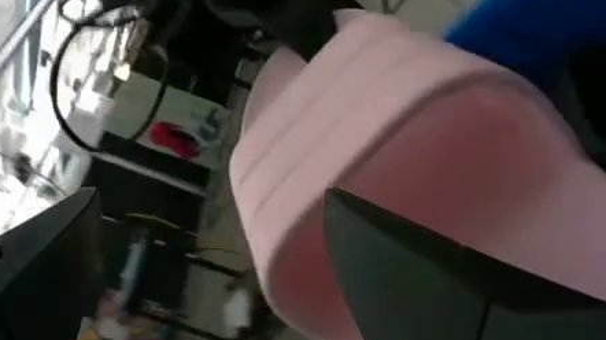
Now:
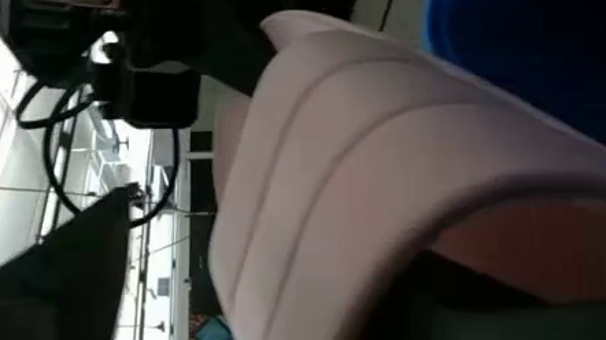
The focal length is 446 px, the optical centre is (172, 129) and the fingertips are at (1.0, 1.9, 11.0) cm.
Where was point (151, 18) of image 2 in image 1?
out of view
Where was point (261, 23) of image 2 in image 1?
[334, 11]
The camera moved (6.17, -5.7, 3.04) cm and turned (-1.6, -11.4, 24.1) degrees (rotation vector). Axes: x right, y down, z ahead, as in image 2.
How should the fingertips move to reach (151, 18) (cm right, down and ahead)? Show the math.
In image 1: out of view, so can't triangulate
Depth ≈ 19.3 cm
Right of the camera = (x - centre x) · depth / focal length = (151 - 172) · 19.3 / 446 = -0.9 cm
Down from the camera = (y - centre y) · depth / focal length = (18 - 129) · 19.3 / 446 = -4.8 cm
Offset = (right, down, depth) - fingertips = (-0.9, -4.8, 19.3) - (1.0, 1.9, 11.0) = (-1.9, -6.7, 8.3) cm
Between the fingers? no
